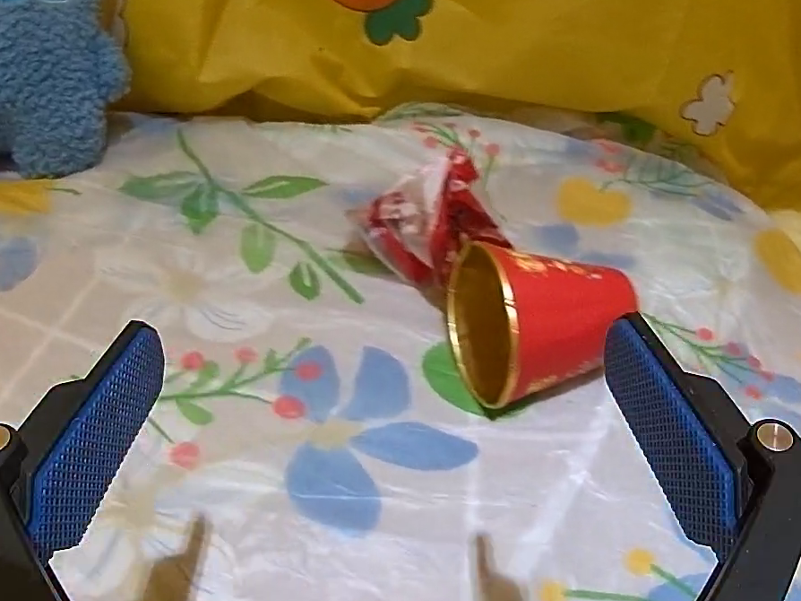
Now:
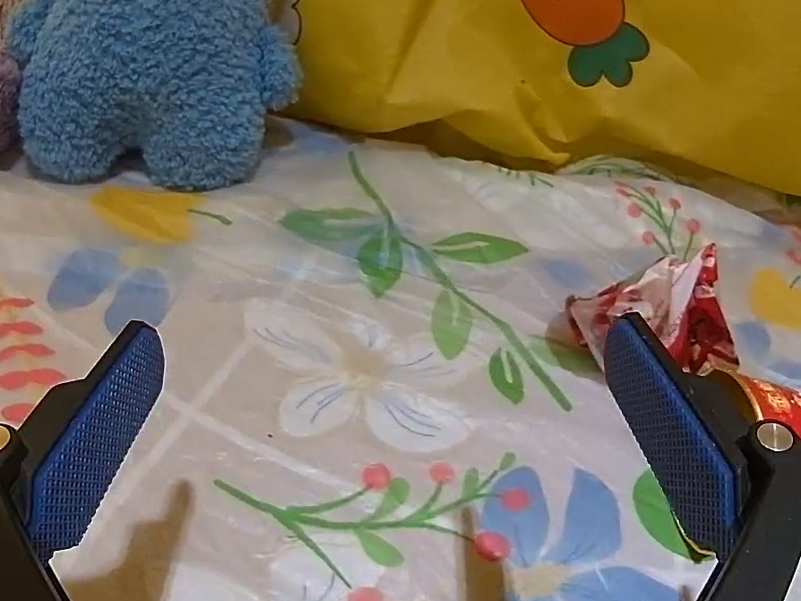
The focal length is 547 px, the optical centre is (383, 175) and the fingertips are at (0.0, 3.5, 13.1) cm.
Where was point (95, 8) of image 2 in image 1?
out of view
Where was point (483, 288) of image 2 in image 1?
[286, 217]
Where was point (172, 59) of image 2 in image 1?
[24, 71]
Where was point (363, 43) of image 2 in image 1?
[175, 35]
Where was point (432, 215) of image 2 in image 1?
[244, 168]
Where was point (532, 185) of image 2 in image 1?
[334, 133]
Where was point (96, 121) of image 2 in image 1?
out of view
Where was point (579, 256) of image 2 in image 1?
[374, 184]
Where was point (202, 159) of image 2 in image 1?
[57, 149]
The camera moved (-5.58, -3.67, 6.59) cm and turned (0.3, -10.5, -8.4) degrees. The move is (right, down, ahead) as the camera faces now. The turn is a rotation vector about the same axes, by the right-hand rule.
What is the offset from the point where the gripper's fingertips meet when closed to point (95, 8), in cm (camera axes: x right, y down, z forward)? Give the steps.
In image 1: out of view, so can't triangulate
Depth ≈ 28.0 cm
Right of the camera ≈ -17.0 cm
Down from the camera ≈ -9.8 cm
From the fingertips = (right, down, depth) − fingertips = (-17.0, -9.8, 28.0) − (0.0, 3.5, 13.1) = (-17.0, -13.3, 14.9) cm
Between the fingers? no
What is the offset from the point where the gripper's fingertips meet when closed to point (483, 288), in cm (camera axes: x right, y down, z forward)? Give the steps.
In image 1: (286, 217)
Lens distortion: small
Corrected for the turn = (286, 217) rotated by (-0.3, 10.5, 8.4) degrees = (382, 212)
Shift in x = 382 − 483 = -101 px
Pixels from centre = 382 − 383 = -1 px
Depth = (focal length × move right − pixels from centre × move ahead) / shift = (547 × (-5.58) − (-1) × 6.59) / (-101) = (-3052.26 − (-6.59)) / (-101) = -3045.67 / (-101) = 30.2 cm
Right of the camera ≈ 5.6 cm
Down from the camera ≈ 6.4 cm
From the fingertips = (right, down, depth) − fingertips = (5.6, 6.4, 30.2) − (0.0, 3.5, 13.1) = (5.6, 2.9, 17.1) cm
Between the fingers? no
